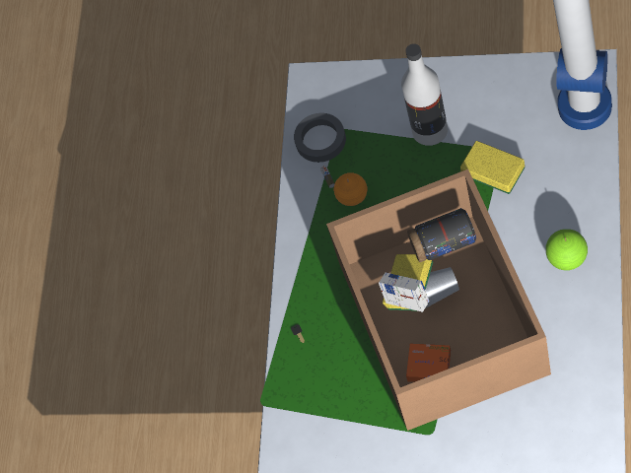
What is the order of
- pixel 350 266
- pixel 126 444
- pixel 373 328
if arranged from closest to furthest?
pixel 373 328
pixel 350 266
pixel 126 444

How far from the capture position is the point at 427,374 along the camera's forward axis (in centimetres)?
372.8

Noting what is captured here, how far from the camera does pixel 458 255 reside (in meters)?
3.87

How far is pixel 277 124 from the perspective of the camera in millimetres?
4973

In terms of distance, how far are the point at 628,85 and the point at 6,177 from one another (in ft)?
5.36

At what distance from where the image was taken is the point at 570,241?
12.351 ft

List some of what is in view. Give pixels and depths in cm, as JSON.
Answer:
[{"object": "sponge", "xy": [493, 167], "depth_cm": 392.6}]

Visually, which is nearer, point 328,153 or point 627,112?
point 328,153

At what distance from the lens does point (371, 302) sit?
3854mm

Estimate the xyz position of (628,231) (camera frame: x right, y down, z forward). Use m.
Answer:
(0.763, -0.013, 4.659)

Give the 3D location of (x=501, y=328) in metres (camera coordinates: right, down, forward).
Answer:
(0.367, 0.182, 3.779)

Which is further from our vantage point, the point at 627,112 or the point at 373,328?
the point at 627,112

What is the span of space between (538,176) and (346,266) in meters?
0.49

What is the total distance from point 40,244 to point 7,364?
33.9 centimetres

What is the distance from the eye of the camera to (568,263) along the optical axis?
376.9 cm

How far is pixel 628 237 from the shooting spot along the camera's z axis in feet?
15.26

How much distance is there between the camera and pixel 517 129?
4.00 m

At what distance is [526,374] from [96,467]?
4.369 ft
